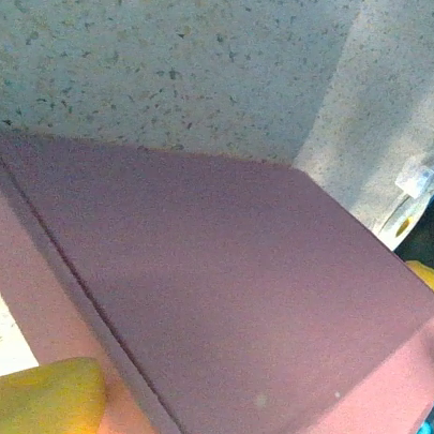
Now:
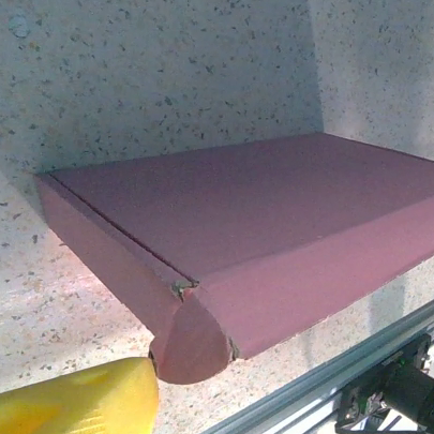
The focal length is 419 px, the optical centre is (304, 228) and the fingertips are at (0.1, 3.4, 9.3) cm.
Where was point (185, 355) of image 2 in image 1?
out of view
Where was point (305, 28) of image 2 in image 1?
[336, 52]
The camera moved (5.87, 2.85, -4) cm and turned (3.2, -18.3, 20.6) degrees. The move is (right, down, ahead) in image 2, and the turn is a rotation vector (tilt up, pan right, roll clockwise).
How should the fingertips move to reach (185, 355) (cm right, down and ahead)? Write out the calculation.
In image 1: out of view, so can't triangulate
Estimated depth: about 11.9 cm
Right of the camera = (x - centre x) * depth / focal length = (185 - 304) * 11.9 / 419 = -3.4 cm
Down from the camera = (y - centre y) * depth / focal length = (355 - 228) * 11.9 / 419 = 3.6 cm
Offset = (right, down, depth) - fingertips = (-3.4, 3.6, 11.9) - (0.1, 3.4, 9.3) = (-3.5, 0.2, 2.6) cm
If I closed now, would that point be between the fingertips? no
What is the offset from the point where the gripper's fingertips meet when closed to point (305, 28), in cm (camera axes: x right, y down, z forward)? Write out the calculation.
In image 1: (336, 52)
Lens distortion: small
With the camera's turn undone = (336, 52) rotated by (-3.2, 18.3, -20.6) degrees = (409, 46)
Parallax in x = 409 - 305 = 104 px
Pixels from centre = 409 - 304 = 105 px
Depth = (focal length * move right - pixels from centre * move ahead) / parallax = (419 * 5.87 - 105 * (-4)) / 104 = (2459.53 - (-420)) / 104 = 2879.53 / 104 = 27.7 cm
Right of the camera: about 0.1 cm
Down from the camera: about -13.4 cm
Offset = (right, down, depth) - fingertips = (0.1, -13.4, 27.7) - (0.1, 3.4, 9.3) = (0.0, -16.8, 18.4) cm
If I closed now, would that point be between the fingertips? no
